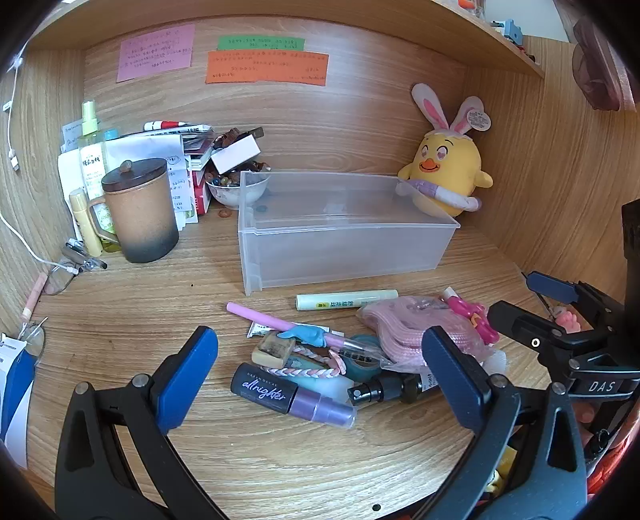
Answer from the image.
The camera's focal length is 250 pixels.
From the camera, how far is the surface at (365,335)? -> Its depth is about 19.8 cm.
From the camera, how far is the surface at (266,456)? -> Its depth is about 12.4 cm.
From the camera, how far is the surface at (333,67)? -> Its depth is about 33.7 cm.
